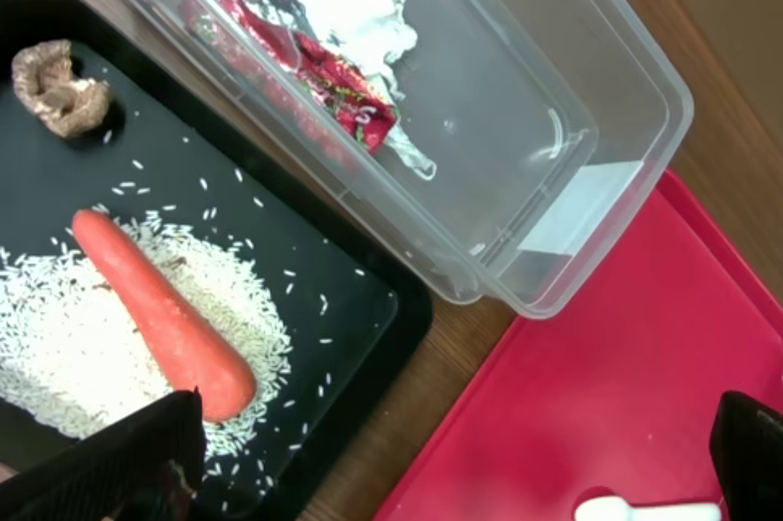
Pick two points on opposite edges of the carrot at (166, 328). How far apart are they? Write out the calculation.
True span ~ 12.6 cm
Endpoints: (73, 229), (242, 408)
Span in the image = sqrt((242 - 73)**2 + (408 - 229)**2) = 246 px
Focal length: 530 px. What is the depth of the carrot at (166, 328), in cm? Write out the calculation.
Distance = focal length * true span / span in the image = 530 * 12.6 / 246 = 27.1 cm
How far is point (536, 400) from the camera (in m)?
0.393
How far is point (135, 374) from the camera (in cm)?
28.4
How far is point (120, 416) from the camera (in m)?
0.281
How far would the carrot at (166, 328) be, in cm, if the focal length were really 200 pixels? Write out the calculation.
Distance = focal length * true span / span in the image = 200 * 12.6 / 246 = 10.2 cm
